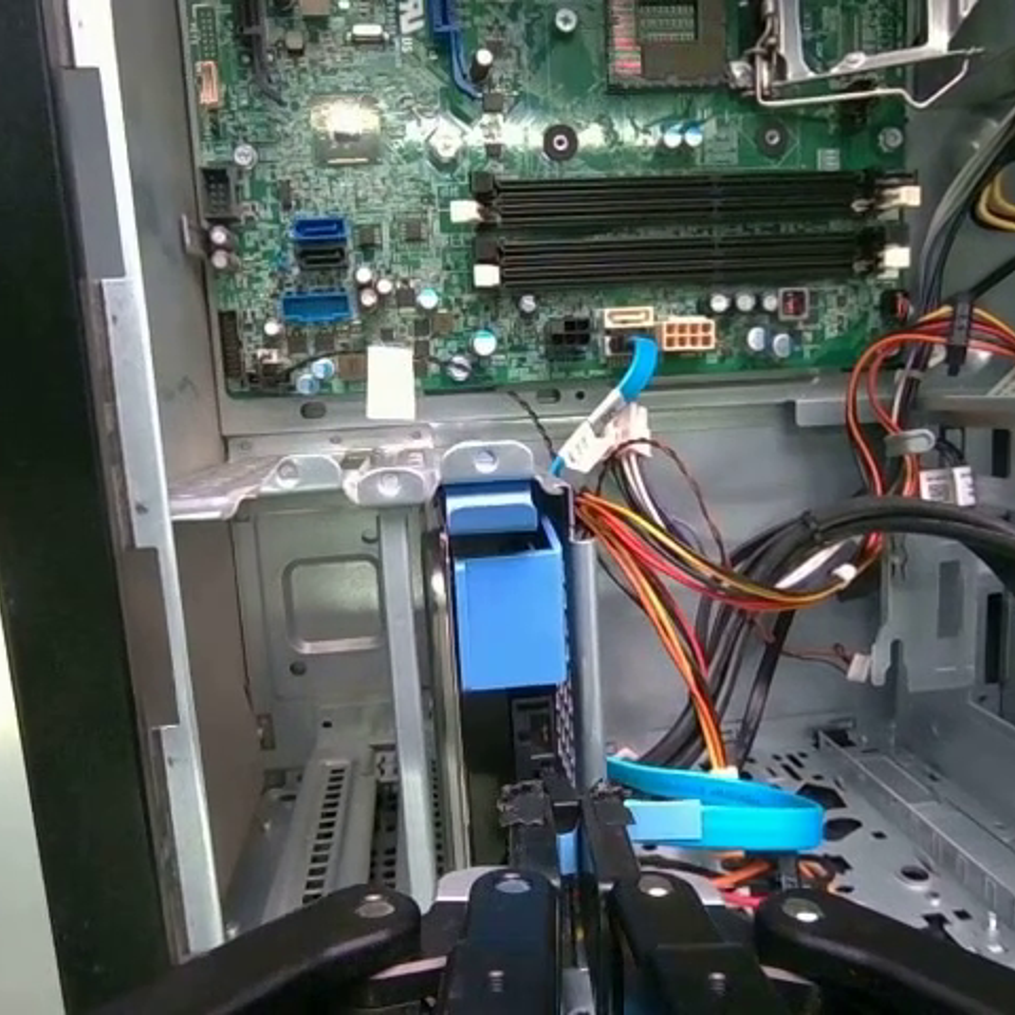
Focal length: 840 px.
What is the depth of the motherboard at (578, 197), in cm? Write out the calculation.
Physical size ≈ 24.2 cm
Opposite edges: (201, 197), (914, 197)
Size in pixels = 914 − 201 = 713 px
Depth = focal length × physical size / size in pixels = 840 × 24.2 / 713 = 28.5 cm
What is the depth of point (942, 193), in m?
0.312
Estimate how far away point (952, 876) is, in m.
0.247
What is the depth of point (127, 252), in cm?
13.8
